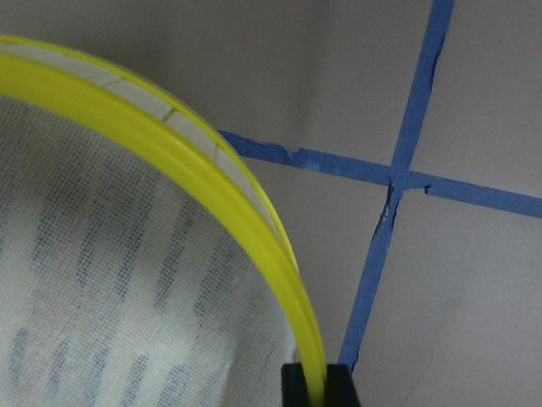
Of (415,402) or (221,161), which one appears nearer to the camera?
(221,161)

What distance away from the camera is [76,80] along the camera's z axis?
105 millimetres

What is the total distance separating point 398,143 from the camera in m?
0.229

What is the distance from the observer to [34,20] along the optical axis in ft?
0.698

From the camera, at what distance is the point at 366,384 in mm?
262

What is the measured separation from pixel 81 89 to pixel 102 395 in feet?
0.423

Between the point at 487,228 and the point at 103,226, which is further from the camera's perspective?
the point at 487,228

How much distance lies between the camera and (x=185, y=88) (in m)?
0.221

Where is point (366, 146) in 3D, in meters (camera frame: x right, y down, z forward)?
(0.046, -0.027, 0.229)

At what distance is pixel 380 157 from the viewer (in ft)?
0.755

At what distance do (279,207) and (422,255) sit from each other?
3.09 inches

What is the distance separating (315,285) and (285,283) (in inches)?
4.97

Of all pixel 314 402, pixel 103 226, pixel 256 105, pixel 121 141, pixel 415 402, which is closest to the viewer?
pixel 121 141

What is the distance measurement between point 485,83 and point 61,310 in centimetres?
20.7

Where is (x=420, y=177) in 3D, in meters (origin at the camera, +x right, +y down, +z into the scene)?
(0.074, -0.013, 0.233)

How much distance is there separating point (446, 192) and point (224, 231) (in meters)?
0.127

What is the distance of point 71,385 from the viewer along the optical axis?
7.18 inches

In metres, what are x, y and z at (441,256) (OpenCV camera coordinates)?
(0.088, 0.027, 0.243)

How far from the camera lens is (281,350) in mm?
169

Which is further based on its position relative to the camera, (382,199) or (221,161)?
(382,199)

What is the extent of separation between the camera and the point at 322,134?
227 millimetres

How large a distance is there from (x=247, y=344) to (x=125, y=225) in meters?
0.062

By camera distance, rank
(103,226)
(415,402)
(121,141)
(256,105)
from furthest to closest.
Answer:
(415,402) → (256,105) → (103,226) → (121,141)
